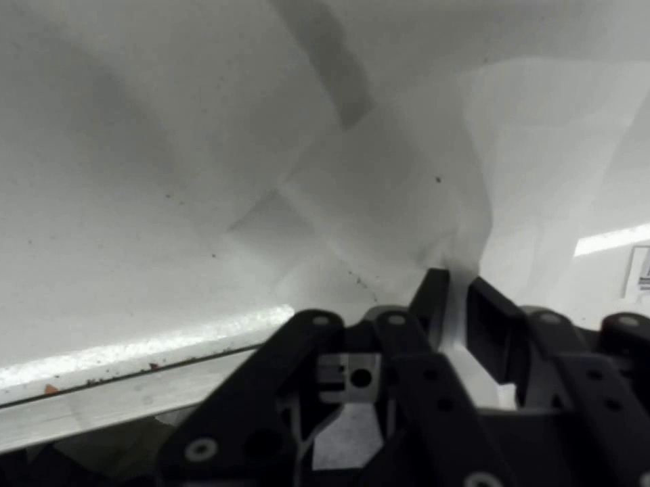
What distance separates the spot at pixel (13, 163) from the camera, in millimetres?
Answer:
Depth: 152 mm.
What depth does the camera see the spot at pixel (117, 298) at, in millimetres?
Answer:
I'd say 171 mm.
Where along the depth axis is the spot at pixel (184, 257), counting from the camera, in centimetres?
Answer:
17.0 cm or so.
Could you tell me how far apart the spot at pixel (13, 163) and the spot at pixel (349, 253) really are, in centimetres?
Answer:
Estimated: 10.7 cm.
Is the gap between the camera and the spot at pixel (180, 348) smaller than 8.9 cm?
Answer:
no
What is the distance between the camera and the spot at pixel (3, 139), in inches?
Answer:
5.9 in, roughly.
